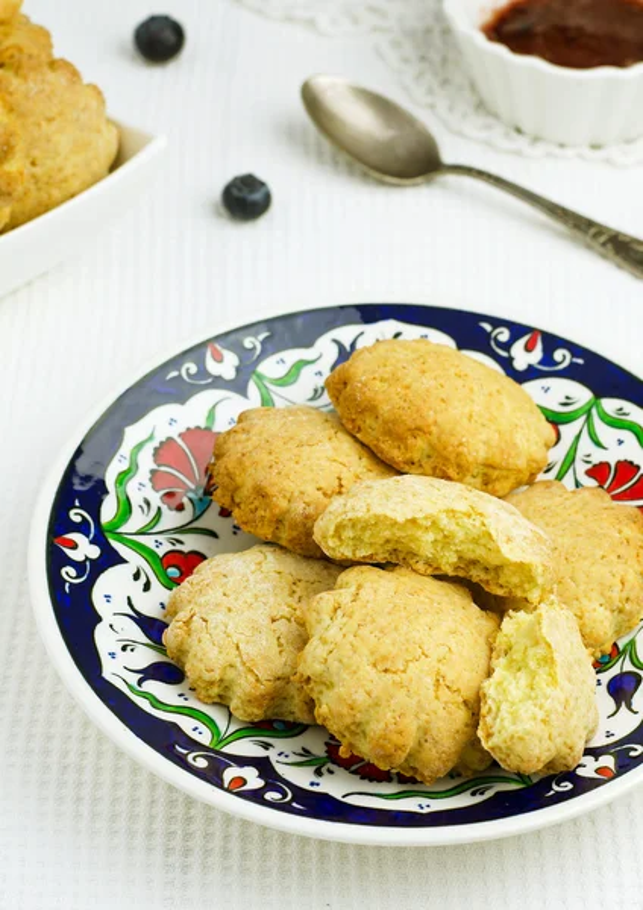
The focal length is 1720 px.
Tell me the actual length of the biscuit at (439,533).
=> About 2.1 inches, I think.
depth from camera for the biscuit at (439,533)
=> Approximately 15.7 inches.
